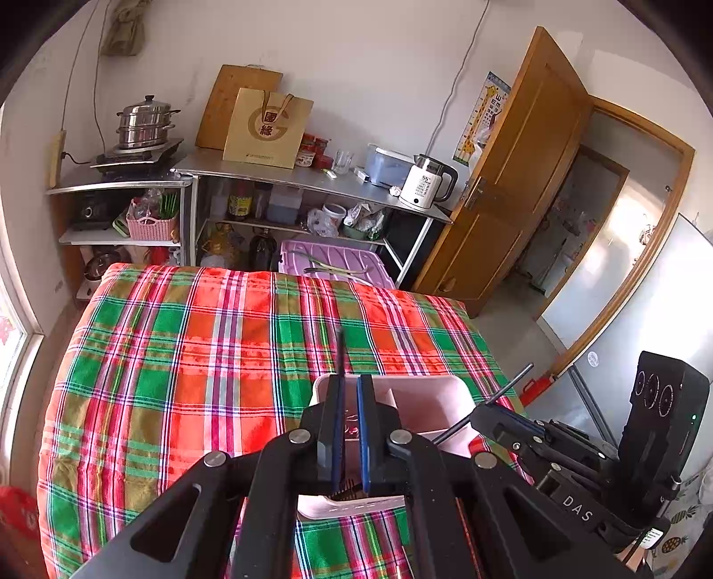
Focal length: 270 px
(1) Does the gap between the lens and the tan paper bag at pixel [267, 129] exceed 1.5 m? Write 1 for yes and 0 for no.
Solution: 0
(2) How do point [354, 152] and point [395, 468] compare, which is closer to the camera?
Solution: point [395, 468]
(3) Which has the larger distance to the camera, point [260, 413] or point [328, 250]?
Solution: point [328, 250]
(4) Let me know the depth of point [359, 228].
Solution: 1.443 m
